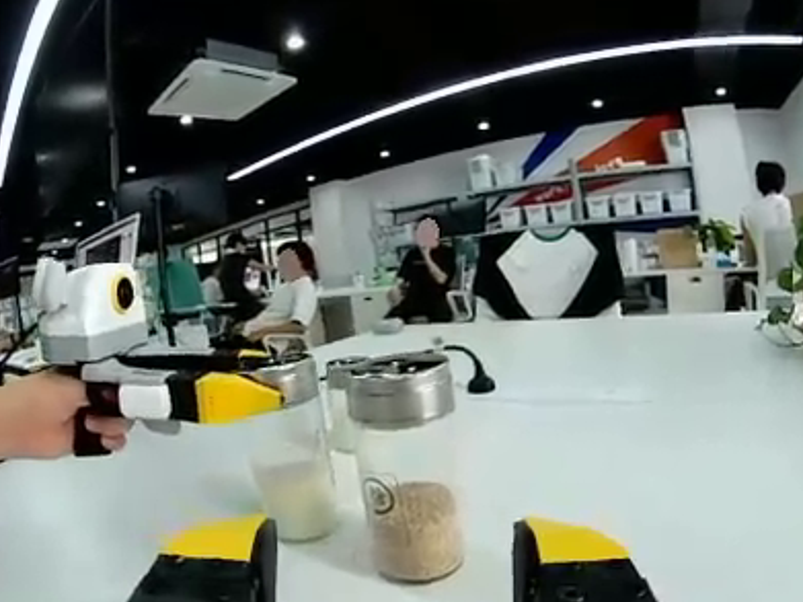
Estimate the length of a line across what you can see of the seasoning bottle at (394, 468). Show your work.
Physical span ≈ 4.7 cm
Edges: (360, 471), (454, 465)
Apparent span = √((454 − 360)² + (471 − 465)²) = 94 px
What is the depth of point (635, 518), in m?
0.224
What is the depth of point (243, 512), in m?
0.302
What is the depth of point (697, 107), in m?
3.619
